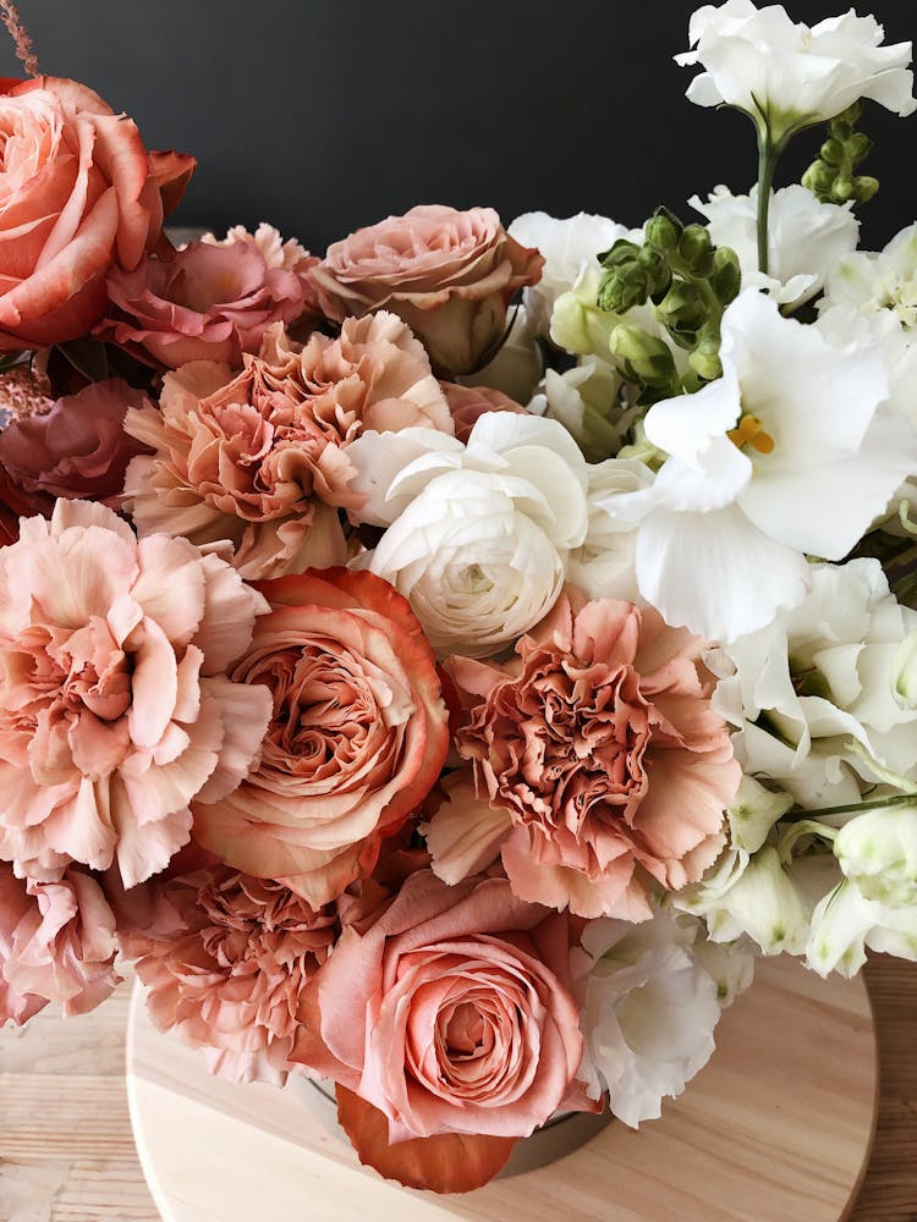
(1) is the pink carnation at column 589, row 764 over 11 cm wide
Solution: no
(2) Along the viewing direction, how far away is the pink carnation at column 589, row 764? Answer in a sentence.
Solution: The camera is 38.4 cm from the pink carnation at column 589, row 764.
